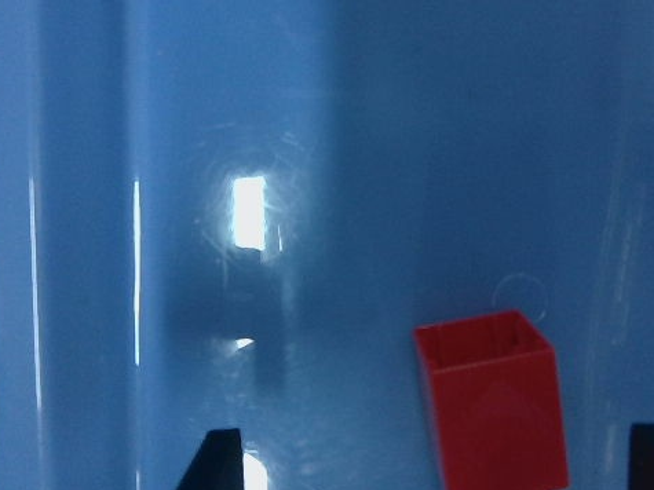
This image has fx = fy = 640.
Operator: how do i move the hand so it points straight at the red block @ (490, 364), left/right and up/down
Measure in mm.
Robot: 13 millimetres to the right and 22 millimetres up
